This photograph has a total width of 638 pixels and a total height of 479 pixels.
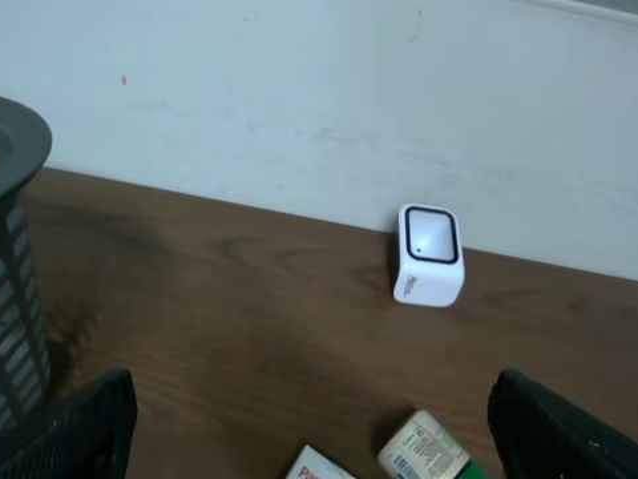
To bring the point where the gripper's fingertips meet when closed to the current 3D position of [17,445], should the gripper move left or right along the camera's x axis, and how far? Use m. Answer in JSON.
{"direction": "left", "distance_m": 0.042}

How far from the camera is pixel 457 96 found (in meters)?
0.535

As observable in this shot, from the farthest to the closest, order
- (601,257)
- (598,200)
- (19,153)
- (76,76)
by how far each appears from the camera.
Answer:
1. (601,257)
2. (598,200)
3. (76,76)
4. (19,153)

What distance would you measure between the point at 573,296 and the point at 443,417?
330 mm

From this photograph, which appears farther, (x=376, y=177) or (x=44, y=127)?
(x=376, y=177)

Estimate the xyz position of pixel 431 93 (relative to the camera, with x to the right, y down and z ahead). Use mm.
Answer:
(139, -181, 537)

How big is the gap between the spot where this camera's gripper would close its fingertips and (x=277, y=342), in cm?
42.0

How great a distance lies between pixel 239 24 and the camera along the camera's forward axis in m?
0.503

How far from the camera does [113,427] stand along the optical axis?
0.089m

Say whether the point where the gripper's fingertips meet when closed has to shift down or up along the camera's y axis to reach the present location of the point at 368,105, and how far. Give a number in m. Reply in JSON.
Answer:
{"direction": "up", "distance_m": 0.205}

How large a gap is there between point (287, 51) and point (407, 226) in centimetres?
26.9

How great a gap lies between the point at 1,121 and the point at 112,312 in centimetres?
28.0

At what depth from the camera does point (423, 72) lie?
52.1cm

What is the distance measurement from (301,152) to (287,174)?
0.145ft

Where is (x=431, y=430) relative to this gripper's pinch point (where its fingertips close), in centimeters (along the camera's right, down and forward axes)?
(10.4, 13.8, 29.5)

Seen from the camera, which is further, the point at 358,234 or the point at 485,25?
the point at 358,234

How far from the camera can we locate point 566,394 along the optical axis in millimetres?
524

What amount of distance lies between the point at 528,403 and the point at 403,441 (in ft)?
1.116

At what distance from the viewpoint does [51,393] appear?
411 millimetres

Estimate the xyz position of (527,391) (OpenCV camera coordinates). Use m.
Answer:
(0.039, 0.028, 0.081)

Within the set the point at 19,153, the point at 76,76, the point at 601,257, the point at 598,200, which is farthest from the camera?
the point at 601,257

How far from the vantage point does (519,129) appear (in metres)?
0.557

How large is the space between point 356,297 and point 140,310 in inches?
10.66

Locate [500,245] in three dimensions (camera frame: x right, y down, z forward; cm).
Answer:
(28.6, 0.9, 68.7)

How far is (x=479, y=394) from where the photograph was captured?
50.2cm

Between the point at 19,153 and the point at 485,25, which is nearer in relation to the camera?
the point at 19,153

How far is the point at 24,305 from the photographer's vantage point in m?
0.306
